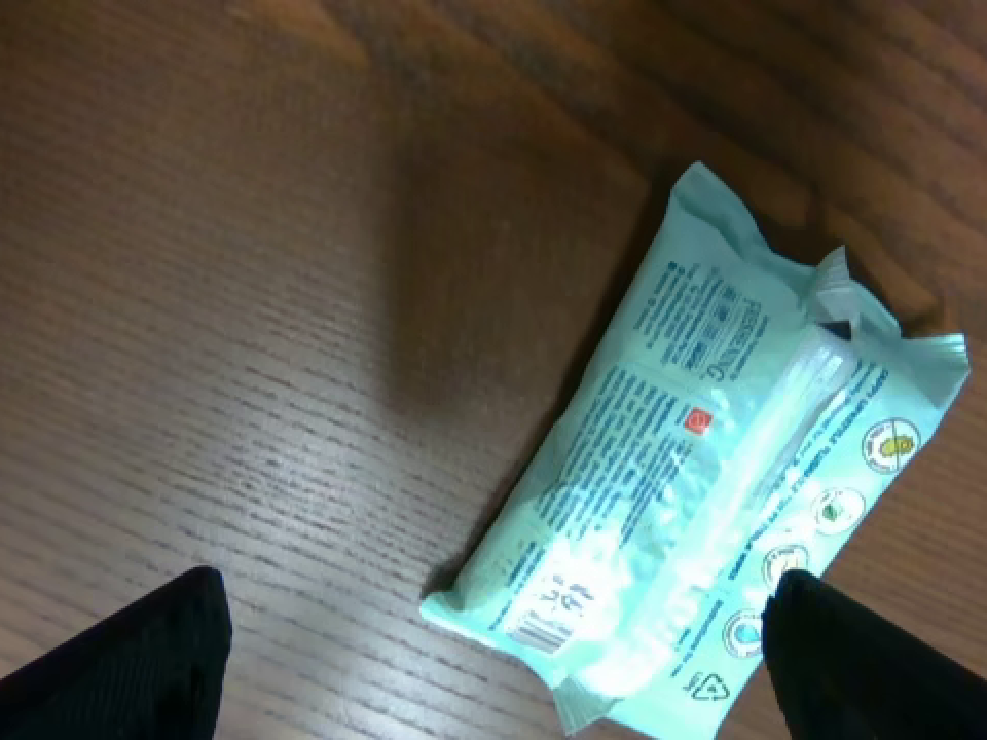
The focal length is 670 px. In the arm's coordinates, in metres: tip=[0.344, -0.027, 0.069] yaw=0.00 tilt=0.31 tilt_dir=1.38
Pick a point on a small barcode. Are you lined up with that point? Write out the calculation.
Small barcode: pixel (539, 634)
Going straight down, the gripper lands at: (470, 453)
Offset right in the picture ≈ 0.017 m
Offset up in the picture ≈ -0.041 m
Picture right, in the arm's axes = (cos(yaw), sin(yaw)) = (cos(0.00), sin(0.00)) = (1.000, 0.000)
Picture up, in the arm's axes = (-sin(yaw), cos(yaw)) = (0.000, 1.000)
Move = offset right * picture right + offset up * picture up = 0.017 * (1.000, 0.000) + (-0.041) * (0.000, 1.000) = (0.017, -0.041) m
Goal = tip + move = (0.344, -0.027) + (0.017, -0.041) = (0.361, -0.068) m
Length of the move = sqrt(0.017^2 + (-0.041)^2) = 0.044 m
Lined up (within 0.02 m)? 0.044 >= 0.02, so no
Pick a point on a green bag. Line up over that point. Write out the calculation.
Green bag: pixel (759, 403)
Going straight down, the gripper lands at: (470, 453)
Offset right in the picture ≈ 0.064 m
Offset up in the picture ≈ 0.018 m
Picture right, in the arm's axes = (cos(yaw), sin(yaw)) = (cos(0.00), sin(0.00)) = (1.000, 0.000)
Picture up, in the arm's axes = (-sin(yaw), cos(yaw)) = (0.000, 1.000)
Move = offset right * picture right + offset up * picture up = 0.064 * (1.000, 0.000) + 0.018 * (0.000, 1.000) = (0.064, 0.018) m
Goal = tip + move = (0.344, -0.027) + (0.064, 0.018) = (0.408, -0.009) m
Length of the move = sqrt(0.064^2 + 0.018^2) = 0.066 m
Already lined up (within 0.02 m)? 0.066 >= 0.02, so no
